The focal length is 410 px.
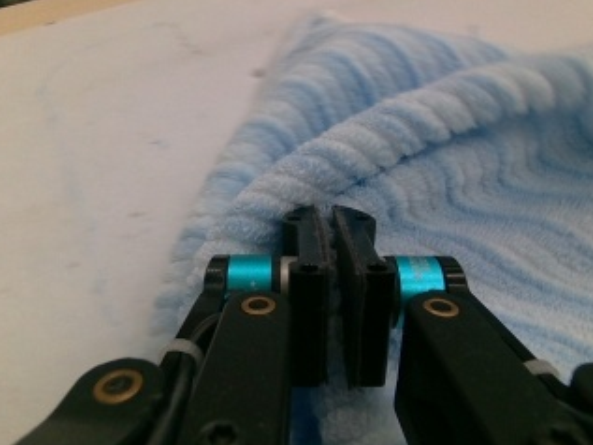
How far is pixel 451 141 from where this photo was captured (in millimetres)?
138

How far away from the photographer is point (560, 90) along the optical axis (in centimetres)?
13.4

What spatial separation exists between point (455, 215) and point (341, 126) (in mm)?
47

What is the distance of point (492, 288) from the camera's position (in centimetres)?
11.1

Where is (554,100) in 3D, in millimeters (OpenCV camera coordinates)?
(85, -40, 135)

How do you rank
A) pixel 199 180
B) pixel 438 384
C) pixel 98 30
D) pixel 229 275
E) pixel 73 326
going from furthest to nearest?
pixel 98 30
pixel 199 180
pixel 73 326
pixel 229 275
pixel 438 384

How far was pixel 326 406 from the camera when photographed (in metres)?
0.09

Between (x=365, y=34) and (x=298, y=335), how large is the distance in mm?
136

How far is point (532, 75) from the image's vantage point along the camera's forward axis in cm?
13.3

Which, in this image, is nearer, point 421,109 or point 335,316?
point 335,316

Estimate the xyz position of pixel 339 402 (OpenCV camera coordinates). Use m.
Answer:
(0.009, 0.039, 0.089)

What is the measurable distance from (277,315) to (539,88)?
11.9 cm

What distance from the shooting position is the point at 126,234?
14.0cm

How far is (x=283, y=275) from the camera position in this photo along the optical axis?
0.08 metres

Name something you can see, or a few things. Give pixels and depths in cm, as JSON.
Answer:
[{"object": "blue striped fabric", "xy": [496, 167], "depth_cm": 14.0}]

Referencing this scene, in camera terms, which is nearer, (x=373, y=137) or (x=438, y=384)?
(x=438, y=384)

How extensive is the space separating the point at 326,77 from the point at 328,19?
0.07 metres

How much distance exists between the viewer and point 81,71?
0.626 feet
